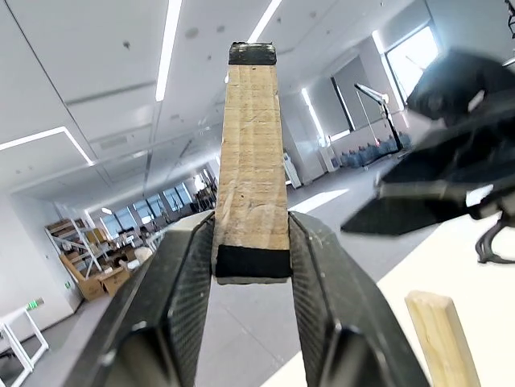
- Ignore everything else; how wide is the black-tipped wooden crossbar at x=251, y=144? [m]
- It measures about 0.029 m.
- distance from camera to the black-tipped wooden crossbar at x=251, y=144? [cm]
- Looks like 11.5 cm.
